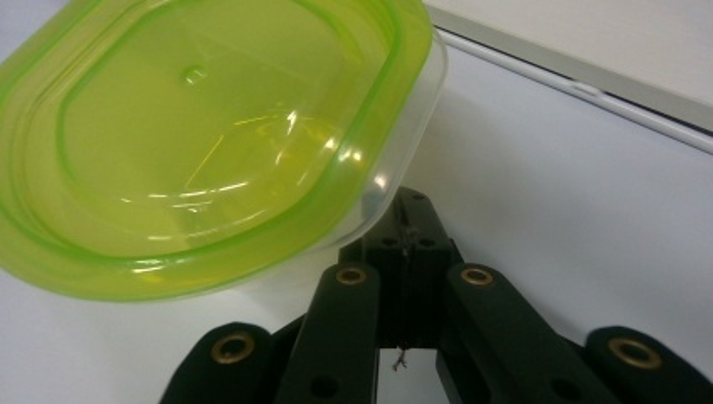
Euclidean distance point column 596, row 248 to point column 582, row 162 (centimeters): 3
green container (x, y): column 202, row 143
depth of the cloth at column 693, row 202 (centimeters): not in frame
